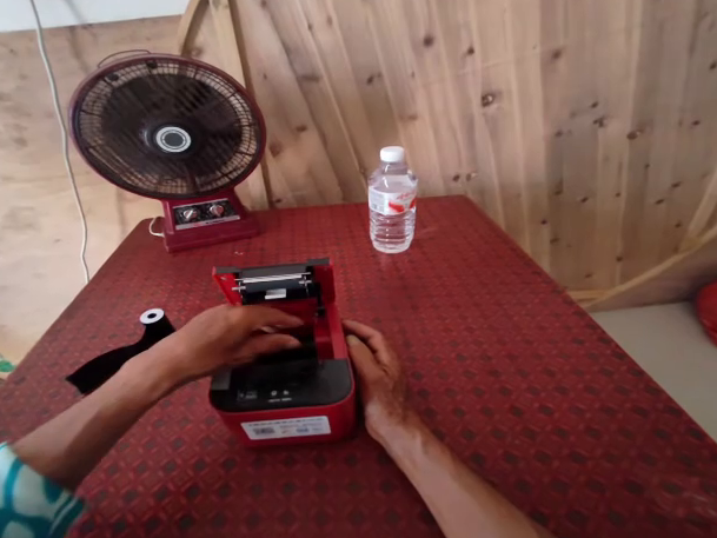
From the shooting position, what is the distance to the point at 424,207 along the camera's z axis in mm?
768

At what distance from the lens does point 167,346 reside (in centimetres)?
28.2

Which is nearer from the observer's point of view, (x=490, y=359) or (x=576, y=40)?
(x=490, y=359)

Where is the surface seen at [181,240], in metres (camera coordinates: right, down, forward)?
(-0.344, -0.072, 0.687)

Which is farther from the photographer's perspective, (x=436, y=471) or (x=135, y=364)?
(x=436, y=471)

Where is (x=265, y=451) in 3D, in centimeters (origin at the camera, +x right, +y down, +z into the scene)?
(-9.0, 22.4, 37.2)

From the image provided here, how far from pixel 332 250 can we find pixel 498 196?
0.604 meters

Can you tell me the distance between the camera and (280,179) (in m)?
0.866

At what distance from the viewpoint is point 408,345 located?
1.585 feet

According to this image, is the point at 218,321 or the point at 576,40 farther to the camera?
the point at 576,40

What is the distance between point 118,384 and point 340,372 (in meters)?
0.172

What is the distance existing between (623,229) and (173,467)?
134.2 centimetres

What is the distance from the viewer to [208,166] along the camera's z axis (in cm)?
59.7

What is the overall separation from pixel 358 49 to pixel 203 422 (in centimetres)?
86.8

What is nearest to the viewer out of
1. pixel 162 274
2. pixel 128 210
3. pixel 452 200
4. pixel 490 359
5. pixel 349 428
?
pixel 349 428

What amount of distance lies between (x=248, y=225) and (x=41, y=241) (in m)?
0.664

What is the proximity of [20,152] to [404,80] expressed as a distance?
887mm

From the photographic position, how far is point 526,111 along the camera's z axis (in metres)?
0.885

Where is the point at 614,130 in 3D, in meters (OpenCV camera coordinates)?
(0.620, -0.454, 0.983)

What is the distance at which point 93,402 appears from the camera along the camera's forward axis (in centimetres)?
25.9

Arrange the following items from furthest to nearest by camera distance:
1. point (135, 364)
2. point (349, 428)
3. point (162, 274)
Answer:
point (162, 274) > point (349, 428) > point (135, 364)

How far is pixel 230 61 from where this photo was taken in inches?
26.27

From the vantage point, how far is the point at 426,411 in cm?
41.3
